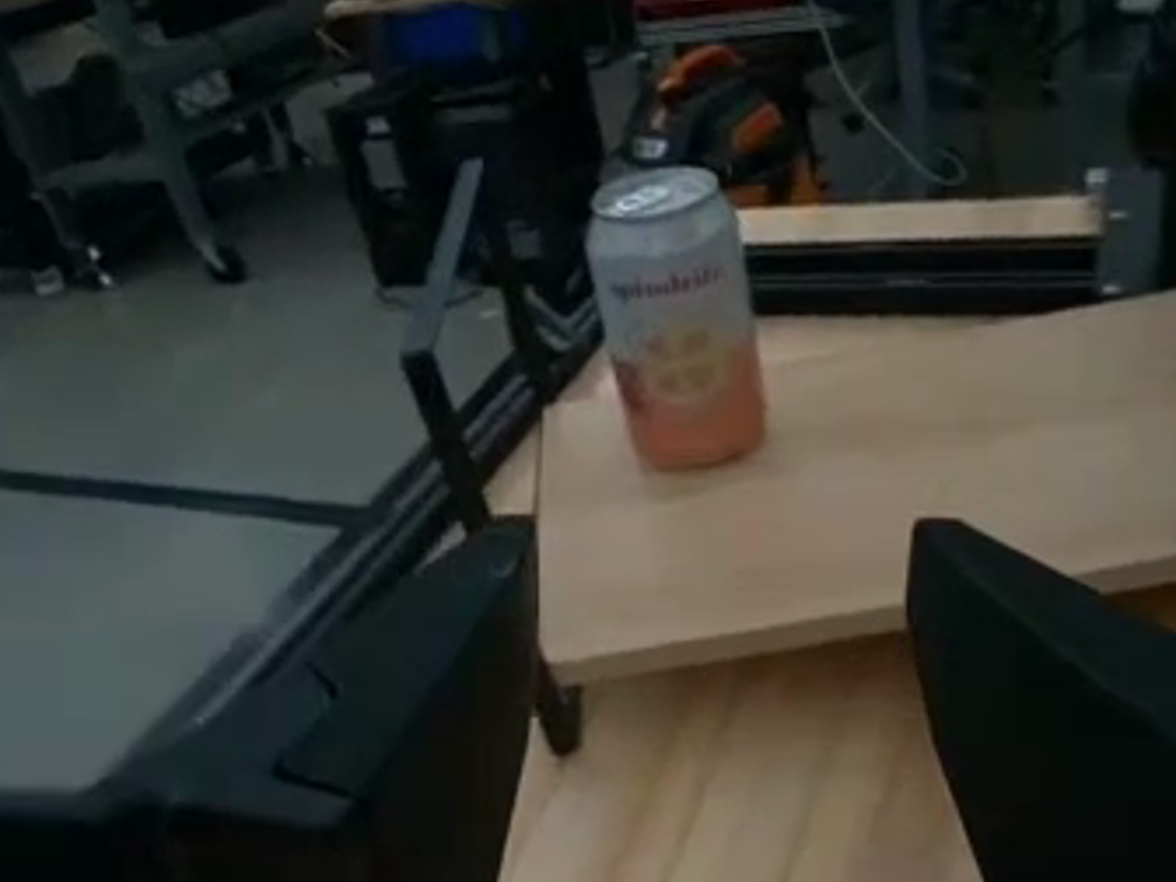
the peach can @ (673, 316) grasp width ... 6.4 cm.
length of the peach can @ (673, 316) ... 13.4 cm.
